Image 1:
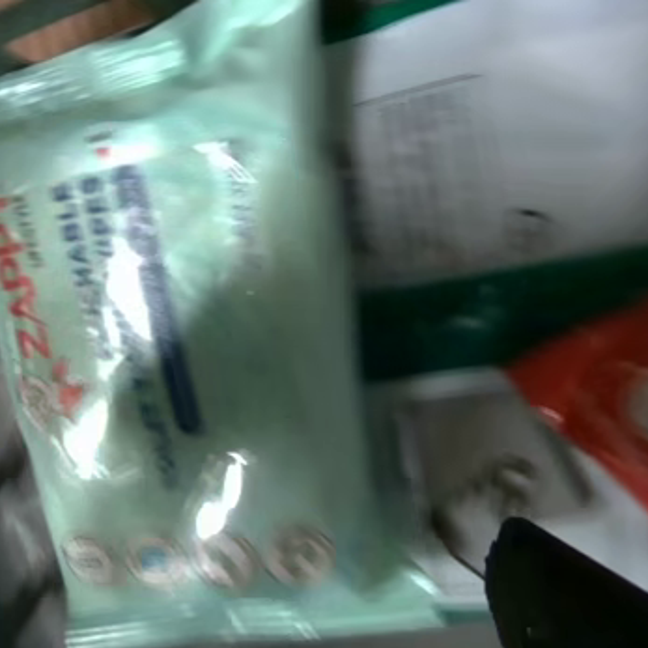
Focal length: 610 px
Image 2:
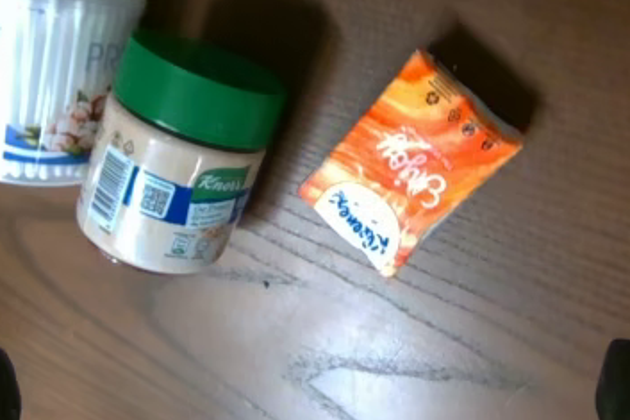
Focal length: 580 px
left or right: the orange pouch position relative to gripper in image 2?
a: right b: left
a
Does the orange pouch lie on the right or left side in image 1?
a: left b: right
b
